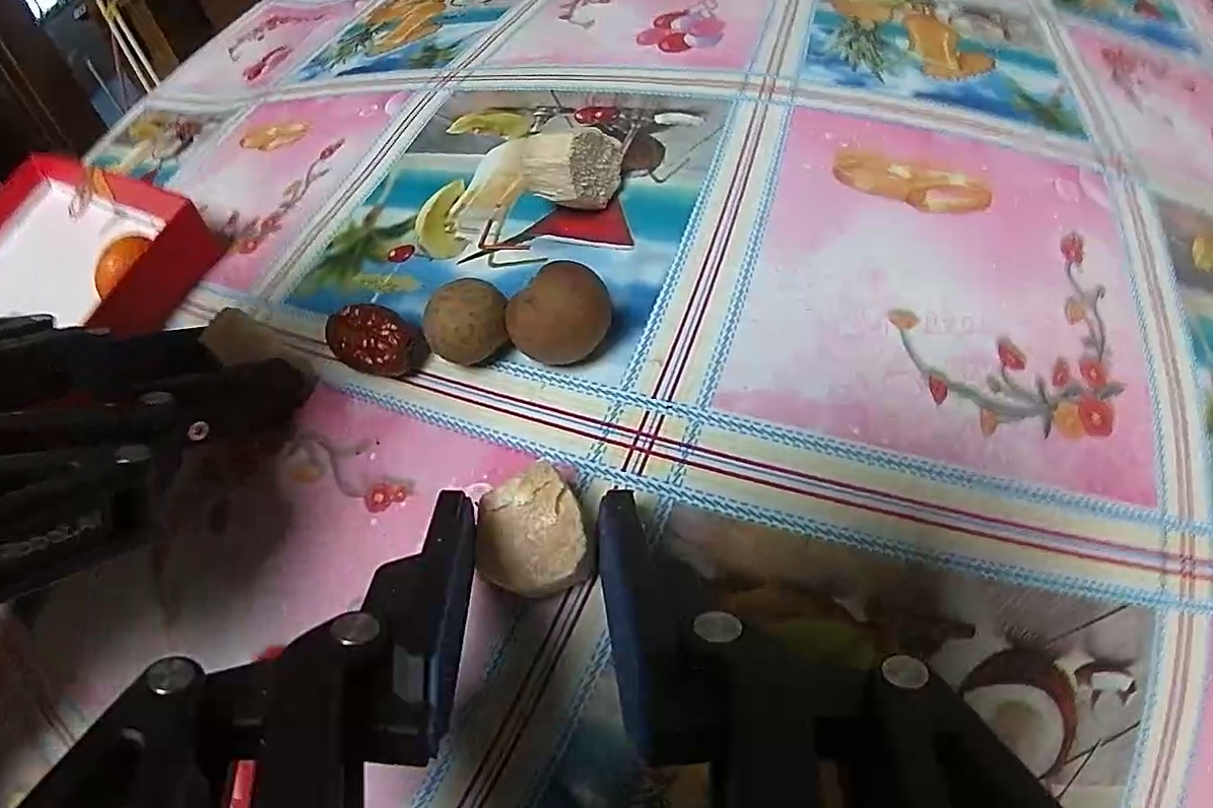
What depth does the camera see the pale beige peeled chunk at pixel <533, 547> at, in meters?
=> About 0.115 meters.
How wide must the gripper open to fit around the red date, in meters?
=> About 0.018 meters.
